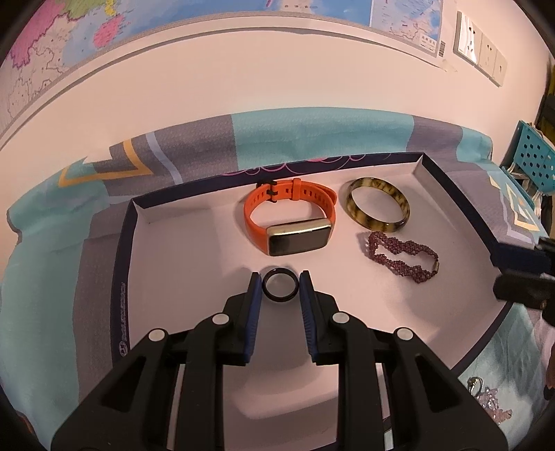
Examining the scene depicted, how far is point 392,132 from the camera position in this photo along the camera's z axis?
0.799 ft

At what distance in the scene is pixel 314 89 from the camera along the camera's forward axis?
0.670 feet

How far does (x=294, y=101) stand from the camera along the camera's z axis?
21.0 centimetres

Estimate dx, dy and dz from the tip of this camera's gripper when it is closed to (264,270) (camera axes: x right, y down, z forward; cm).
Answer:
(-1.0, -0.4, 0.7)

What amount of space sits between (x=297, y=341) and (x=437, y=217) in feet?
0.593

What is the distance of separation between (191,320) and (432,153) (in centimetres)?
40.2

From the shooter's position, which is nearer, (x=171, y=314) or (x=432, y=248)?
(x=171, y=314)

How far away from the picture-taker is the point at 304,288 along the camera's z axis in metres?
0.104

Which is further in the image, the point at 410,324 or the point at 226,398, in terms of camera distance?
the point at 410,324

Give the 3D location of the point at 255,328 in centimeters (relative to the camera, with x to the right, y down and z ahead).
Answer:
(-1.0, 4.6, 8.6)

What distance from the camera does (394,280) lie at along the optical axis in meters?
0.134

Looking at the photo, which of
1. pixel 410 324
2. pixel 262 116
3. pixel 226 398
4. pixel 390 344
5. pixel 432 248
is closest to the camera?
pixel 390 344

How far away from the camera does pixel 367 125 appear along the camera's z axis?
0.231 metres

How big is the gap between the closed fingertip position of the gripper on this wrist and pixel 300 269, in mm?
17

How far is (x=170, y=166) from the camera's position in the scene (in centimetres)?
20.6

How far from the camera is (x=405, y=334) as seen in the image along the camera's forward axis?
0.063 metres

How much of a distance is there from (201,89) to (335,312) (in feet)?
0.727

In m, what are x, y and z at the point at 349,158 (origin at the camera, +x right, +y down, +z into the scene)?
(0.063, -0.058, 0.176)

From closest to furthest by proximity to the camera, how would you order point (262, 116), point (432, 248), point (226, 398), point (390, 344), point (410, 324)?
point (390, 344), point (226, 398), point (410, 324), point (432, 248), point (262, 116)

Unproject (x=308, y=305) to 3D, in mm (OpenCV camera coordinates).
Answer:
(13, 36, 90)

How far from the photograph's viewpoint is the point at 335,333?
2.86 inches

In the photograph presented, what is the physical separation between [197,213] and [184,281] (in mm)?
59

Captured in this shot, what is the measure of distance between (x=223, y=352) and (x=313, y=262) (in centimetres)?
9.1

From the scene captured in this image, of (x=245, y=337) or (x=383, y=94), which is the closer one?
(x=245, y=337)

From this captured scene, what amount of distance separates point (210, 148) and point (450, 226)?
262mm

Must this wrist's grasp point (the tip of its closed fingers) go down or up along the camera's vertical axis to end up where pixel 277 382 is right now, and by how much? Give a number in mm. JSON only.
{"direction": "down", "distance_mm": 53}

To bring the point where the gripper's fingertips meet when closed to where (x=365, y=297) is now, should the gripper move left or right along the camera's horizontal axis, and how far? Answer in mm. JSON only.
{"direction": "right", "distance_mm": 57}
